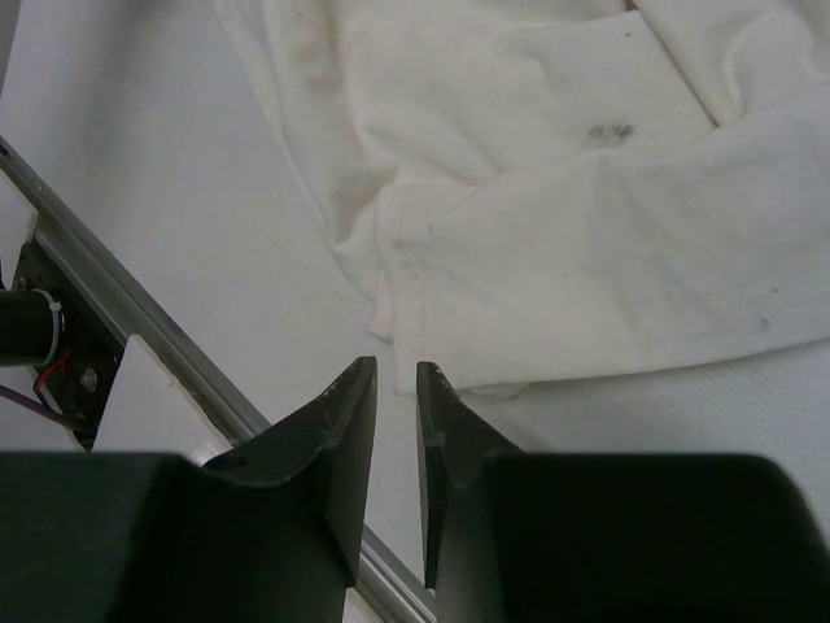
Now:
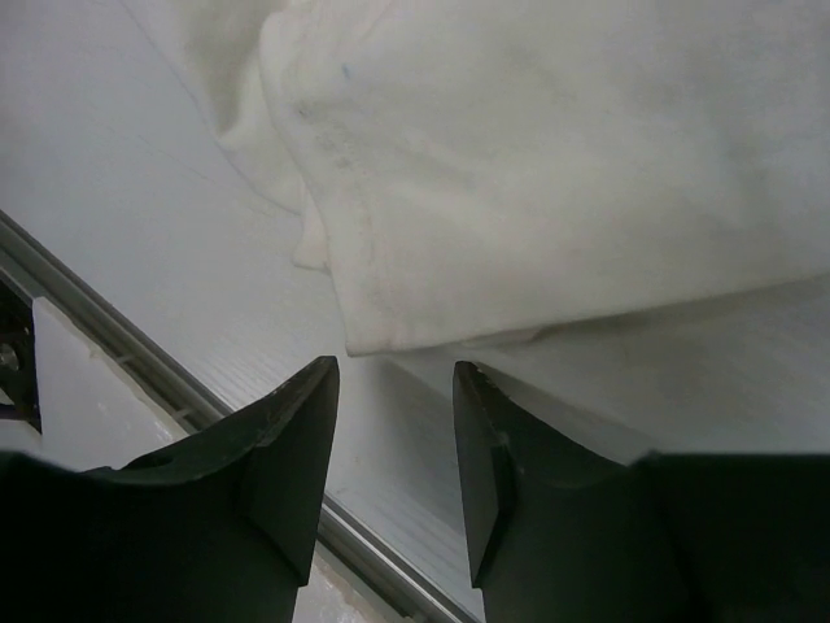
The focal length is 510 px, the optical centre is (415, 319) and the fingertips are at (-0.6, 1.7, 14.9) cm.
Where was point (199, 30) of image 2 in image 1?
[340, 187]
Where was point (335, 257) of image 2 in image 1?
[397, 331]
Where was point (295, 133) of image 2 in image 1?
[389, 255]
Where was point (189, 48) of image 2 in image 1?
[332, 196]
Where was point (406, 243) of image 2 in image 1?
[446, 328]
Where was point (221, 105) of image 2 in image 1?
[341, 229]
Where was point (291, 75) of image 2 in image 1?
[395, 223]
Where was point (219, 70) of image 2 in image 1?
[346, 210]
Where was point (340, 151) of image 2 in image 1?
[415, 269]
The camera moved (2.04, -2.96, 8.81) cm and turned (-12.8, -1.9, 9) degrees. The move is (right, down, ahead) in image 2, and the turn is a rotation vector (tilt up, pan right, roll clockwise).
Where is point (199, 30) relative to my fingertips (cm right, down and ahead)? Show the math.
Match in image 1: (340, 187)
Lens distortion: small
With the camera's turn undone = (340, 187) rotated by (12.8, 1.9, -9) degrees = (321, 71)
Shift in x = 321 - 199 = 122 px
Pixels from centre = 321 - 415 = -94 px
Depth = (focal length × move right - pixels from centre × move ahead) / shift = (510 × 2.04 - (-94) × 8.81) / 122 = (1040.4 - (-828.14)) / 122 = 1868.54 / 122 = 15.3 cm
Right of the camera ≈ -6.6 cm
Down from the camera ≈ -8.8 cm
From the fingertips = (right, down, depth) - fingertips = (-6.6, -8.8, 15.3) - (-0.6, 1.7, 14.9) = (-6.0, -10.5, 0.4) cm
Between the fingers? no
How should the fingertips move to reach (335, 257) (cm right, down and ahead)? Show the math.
Match in image 1: (397, 331)
Lens distortion: small
With the camera's turn undone = (397, 331) rotated by (12.8, 1.9, -9) degrees = (407, 218)
Shift in x = 407 - 335 = 72 px
Pixels from centre = 407 - 415 = -8 px
Depth = (focal length × move right - pixels from centre × move ahead) / shift = (510 × 2.04 - (-8) × 8.81) / 72 = (1040.4 - (-70.48)) / 72 = 1110.88 / 72 = 15.4 cm
Right of the camera = (x - centre x) × depth / focal length = (335 - 415) × 15.4 / 510 = -2.4 cm
Down from the camera = (y - centre y) × depth / focal length = (257 - 319) × 15.4 / 510 = -1.9 cm
From the fingertips = (right, down, depth) - fingertips = (-2.4, -1.9, 15.4) - (-0.6, 1.7, 14.9) = (-1.8, -3.6, 0.5) cm
Between the fingers? no
